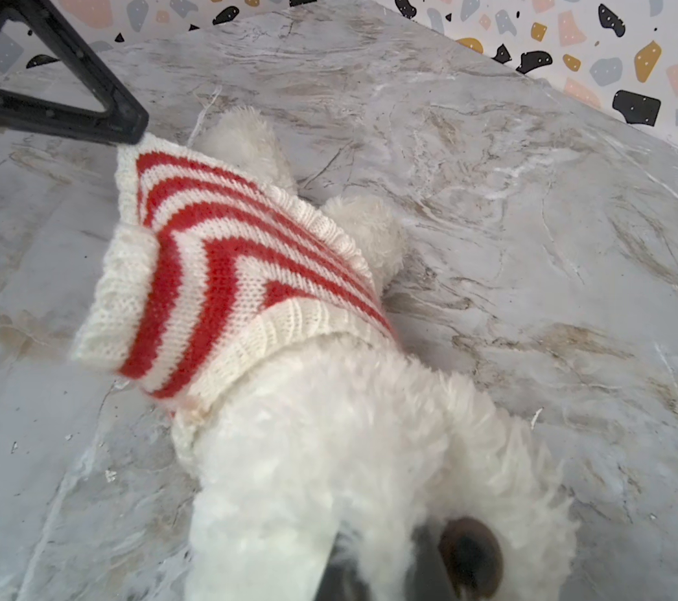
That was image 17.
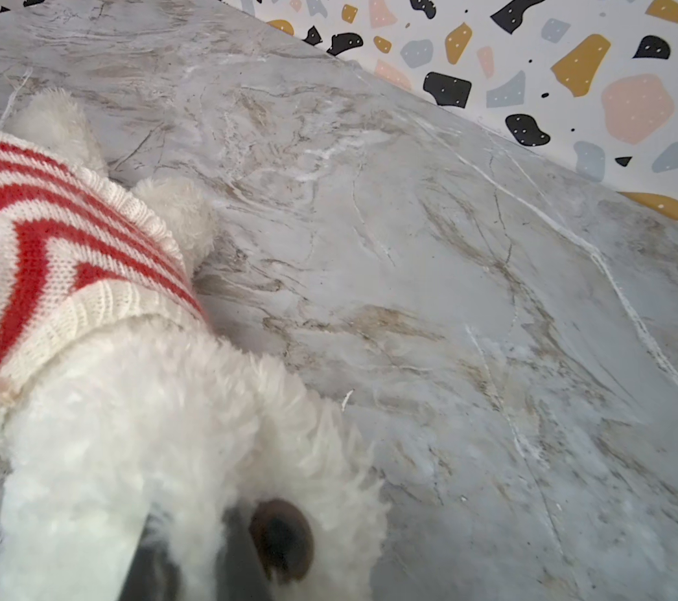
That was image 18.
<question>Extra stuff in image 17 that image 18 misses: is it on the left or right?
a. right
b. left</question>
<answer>b.</answer>
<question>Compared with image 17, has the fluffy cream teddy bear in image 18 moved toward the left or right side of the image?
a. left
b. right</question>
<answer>a.</answer>
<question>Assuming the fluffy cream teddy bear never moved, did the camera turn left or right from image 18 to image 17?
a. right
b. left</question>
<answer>b.</answer>
